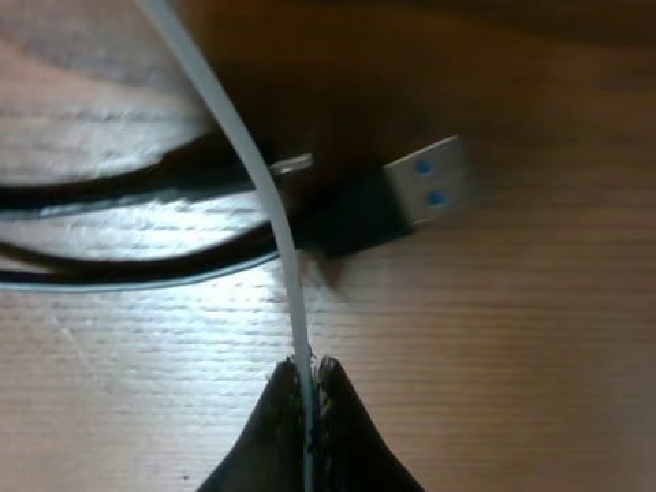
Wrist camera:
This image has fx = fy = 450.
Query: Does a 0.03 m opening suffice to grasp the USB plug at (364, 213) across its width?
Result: yes
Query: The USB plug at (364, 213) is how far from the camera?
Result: Approximately 8.8 cm.
